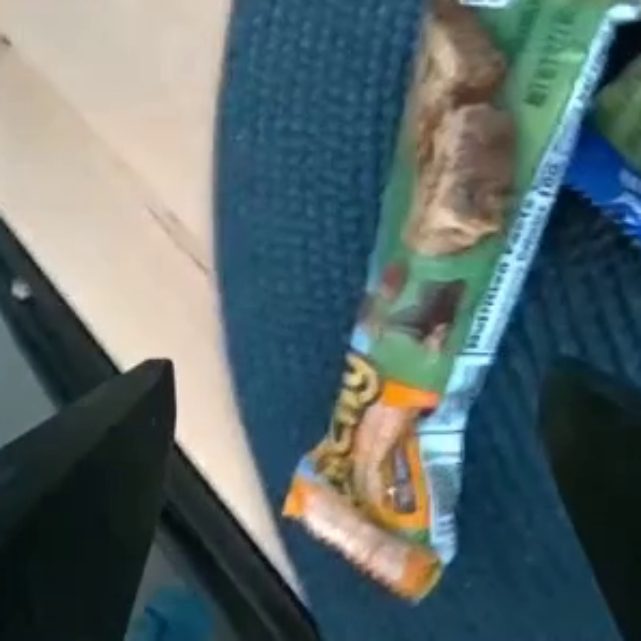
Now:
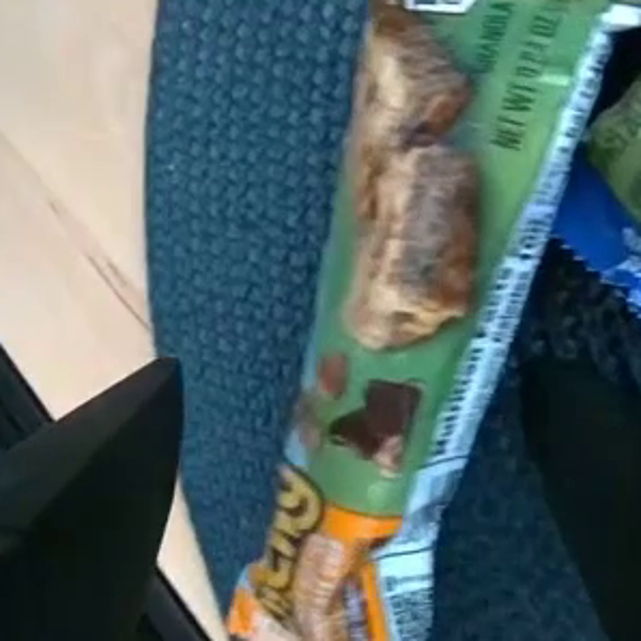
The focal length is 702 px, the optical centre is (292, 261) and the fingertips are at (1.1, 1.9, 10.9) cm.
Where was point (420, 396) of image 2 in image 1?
[462, 294]
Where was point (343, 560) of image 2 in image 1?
[396, 424]
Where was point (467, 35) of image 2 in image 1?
[507, 23]
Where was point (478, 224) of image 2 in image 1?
[512, 162]
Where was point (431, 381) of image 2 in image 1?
[471, 283]
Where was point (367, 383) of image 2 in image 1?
[422, 283]
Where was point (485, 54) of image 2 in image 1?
[520, 37]
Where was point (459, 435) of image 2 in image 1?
[488, 334]
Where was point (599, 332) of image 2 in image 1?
[598, 260]
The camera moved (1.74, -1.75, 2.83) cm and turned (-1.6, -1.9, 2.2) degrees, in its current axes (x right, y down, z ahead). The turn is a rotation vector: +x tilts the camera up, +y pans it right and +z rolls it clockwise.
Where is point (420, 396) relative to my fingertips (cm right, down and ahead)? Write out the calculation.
In image 1: (462, 294)
Lens distortion: small
With the camera's turn undone = (462, 294) rotated by (1.6, 1.9, -2.2) degrees = (487, 268)
Shift in y = 268 - 396 = -128 px
Pixels from centre = 268 - 261 = 7 px
Depth = (focal length * move down - pixels from centre * move ahead) / shift = (702 * (-1.75) - 7 * 2.83) / (-128) = (-1228.5 - 19.81) / (-128) = -1248.31 / (-128) = 9.8 cm
Right of the camera = (x - centre x) * depth / focal length = (420 - 292) * 9.8 / 702 = 1.8 cm
Down from the camera = (y - centre y) * depth / focal length = (396 - 261) * 9.8 / 702 = 1.9 cm
Offset = (right, down, depth) - fingertips = (1.8, 1.9, 9.8) - (1.1, 1.9, 10.9) = (0.7, 0.0, -1.1) cm
If I closed now, would that point be between the fingertips? yes
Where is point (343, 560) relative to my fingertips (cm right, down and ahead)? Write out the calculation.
In image 1: (396, 424)
Lens distortion: small
With the camera's turn undone = (396, 424) rotated by (1.6, 1.9, -2.2) degrees = (425, 400)
Shift in y = 400 - 560 = -160 px
Pixels from centre = 400 - 261 = 139 px
Depth = (focal length * move down - pixels from centre * move ahead) / shift = (702 * (-1.75) - 139 * 2.83) / (-160) = (-1228.5 - 393.37) / (-160) = -1621.87 / (-160) = 10.1 cm
Right of the camera = (x - centre x) * depth / focal length = (343 - 292) * 10.1 / 702 = 0.7 cm
Down from the camera = (y - centre y) * depth / focal length = (560 - 261) * 10.1 / 702 = 4.3 cm
Offset = (right, down, depth) - fingertips = (0.7, 4.3, 10.1) - (1.1, 1.9, 10.9) = (-0.4, 2.4, -0.8) cm
If I closed now, would that point be between the fingertips? no
